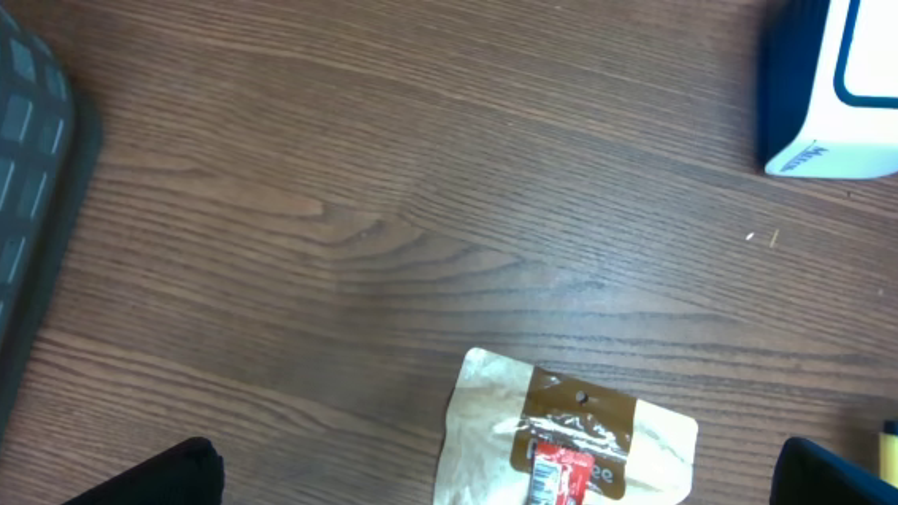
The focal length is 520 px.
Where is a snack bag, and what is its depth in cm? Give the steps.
Position in the image: (530, 418)
Opposite edges: (441, 458), (683, 499)
Size in pixels = sqrt((683 - 441)^2 + (499 - 458)^2) = 245 px
Real size ≈ 15.2 cm
Distance from the camera = focal length * real size / size in pixels = 520 * 15.2 / 245 = 32.3 cm
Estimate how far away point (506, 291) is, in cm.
33.2
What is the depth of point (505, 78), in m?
0.338
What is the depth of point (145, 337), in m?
0.327
